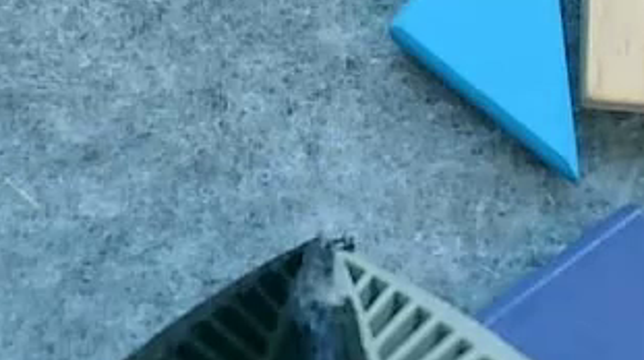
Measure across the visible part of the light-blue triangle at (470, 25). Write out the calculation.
Real span ~ 2.3 cm
Opposite edges: (392, 34), (559, 16)
Apparent span = sqrt((559 - 392)**2 + (34 - 16)**2) = 168 px
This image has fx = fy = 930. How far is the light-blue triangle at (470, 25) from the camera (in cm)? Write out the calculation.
Depth = focal length * real span / apparent span = 930 * 2.3 / 168 = 12.7 cm
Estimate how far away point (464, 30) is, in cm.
12.8
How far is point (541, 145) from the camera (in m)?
0.125
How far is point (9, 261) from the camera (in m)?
0.137
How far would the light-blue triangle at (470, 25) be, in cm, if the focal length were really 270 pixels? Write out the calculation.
Depth = focal length * real span / apparent span = 270 * 2.3 / 168 = 3.7 cm
